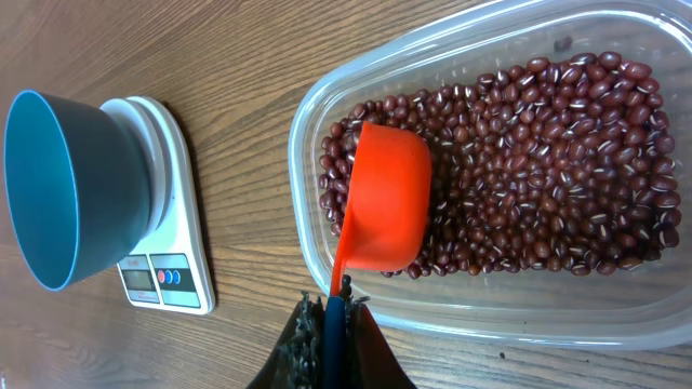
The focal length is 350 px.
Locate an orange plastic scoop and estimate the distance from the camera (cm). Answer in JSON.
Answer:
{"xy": [384, 205], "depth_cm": 13.2}

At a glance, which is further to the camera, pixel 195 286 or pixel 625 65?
pixel 195 286

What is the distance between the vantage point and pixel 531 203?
15.9cm

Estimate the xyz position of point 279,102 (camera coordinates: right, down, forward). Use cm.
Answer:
(-4.9, -7.0, 27.0)

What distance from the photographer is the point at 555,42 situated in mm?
144

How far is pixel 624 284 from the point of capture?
0.162 meters

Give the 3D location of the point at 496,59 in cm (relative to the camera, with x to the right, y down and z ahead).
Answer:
(6.3, -5.5, 14.4)

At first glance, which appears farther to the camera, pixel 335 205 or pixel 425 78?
pixel 335 205

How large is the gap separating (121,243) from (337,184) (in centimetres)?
21.8

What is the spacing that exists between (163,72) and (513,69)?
0.335 metres

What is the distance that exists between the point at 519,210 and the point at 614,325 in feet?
0.242

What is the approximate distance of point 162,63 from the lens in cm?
35.2

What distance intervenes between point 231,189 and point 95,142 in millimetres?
107

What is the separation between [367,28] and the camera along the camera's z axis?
8.80 inches

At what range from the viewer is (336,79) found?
6.00 inches

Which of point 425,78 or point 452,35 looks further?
point 425,78

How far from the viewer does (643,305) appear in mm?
159

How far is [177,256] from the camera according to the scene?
329 mm
